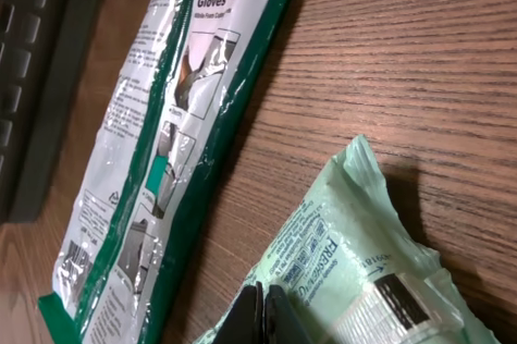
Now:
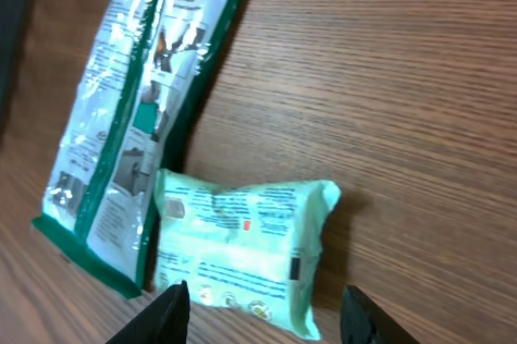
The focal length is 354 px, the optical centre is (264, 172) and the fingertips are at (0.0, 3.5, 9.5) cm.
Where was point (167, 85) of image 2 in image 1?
[180, 130]
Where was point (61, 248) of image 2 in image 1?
out of view
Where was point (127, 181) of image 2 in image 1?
[132, 267]
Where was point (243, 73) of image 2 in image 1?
[295, 107]
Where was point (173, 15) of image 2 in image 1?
[200, 30]
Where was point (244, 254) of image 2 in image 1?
out of view
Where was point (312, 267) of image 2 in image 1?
out of view
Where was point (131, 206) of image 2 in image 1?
[130, 306]
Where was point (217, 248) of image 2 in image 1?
out of view
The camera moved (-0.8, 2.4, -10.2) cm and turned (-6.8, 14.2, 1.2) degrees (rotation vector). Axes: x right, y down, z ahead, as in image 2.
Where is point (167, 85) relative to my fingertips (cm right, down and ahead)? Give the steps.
Match in image 1: (180, 130)
Lens distortion: small
With the camera's turn undone = (180, 130) rotated by (6.8, -14.2, -1.2) degrees = (75, 83)
Parallax in x = 75 − 167 = -92 px
Pixels from centre = 75 − 264 = -189 px
Depth = (focal length × move right − pixels from centre × move ahead) ÷ parallax = (354 × (-0.8) − (-189) × (-10.2)) ÷ (-92) = (-283.2 − 1927.8) ÷ (-92) = -2211 ÷ (-92) = 24.0 cm
Right of the camera = (x − centre x) × depth ÷ focal length = (167 − 264) × 24.0 ÷ 354 = -6.6 cm
Down from the camera = (y − centre y) × depth ÷ focal length = (85 − 172) × 24.0 ÷ 354 = -5.9 cm
Offset = (right, down, depth) − fingertips = (-6.6, -5.9, 24.0) − (0.0, 3.5, 9.5) = (-6.6, -9.4, 14.5) cm
If I closed now, would that point be between the fingertips? no
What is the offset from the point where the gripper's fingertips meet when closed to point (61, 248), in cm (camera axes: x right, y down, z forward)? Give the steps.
Match in image 1: out of view, so can't triangulate
Depth ≈ 29.5 cm
Right of the camera ≈ -17.1 cm
Down from the camera ≈ 6.4 cm
Offset = (right, down, depth) − fingertips = (-17.1, 6.4, 29.5) − (0.0, 3.5, 9.5) = (-17.1, 2.9, 20.0) cm
If I closed now, would that point be between the fingertips? no
